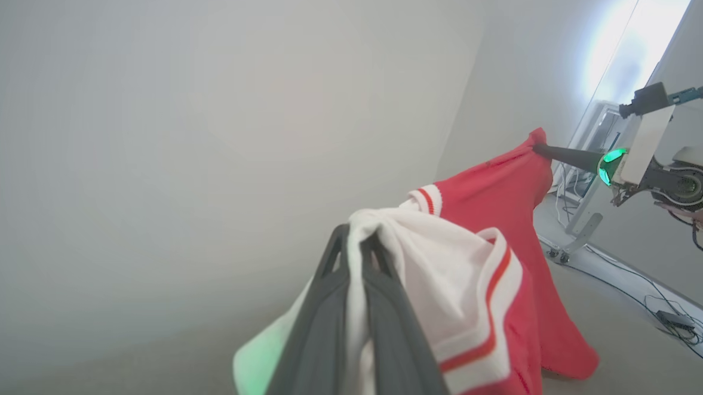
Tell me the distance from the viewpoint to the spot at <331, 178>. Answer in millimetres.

539 mm from the camera.

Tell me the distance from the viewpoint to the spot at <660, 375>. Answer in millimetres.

408 mm from the camera.

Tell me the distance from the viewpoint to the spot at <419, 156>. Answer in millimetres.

623 mm from the camera.

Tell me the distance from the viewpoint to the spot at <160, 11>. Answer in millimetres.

309 mm from the camera.

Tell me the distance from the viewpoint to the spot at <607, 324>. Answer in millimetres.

501 mm from the camera.

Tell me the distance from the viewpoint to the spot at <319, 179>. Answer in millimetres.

528 mm from the camera.

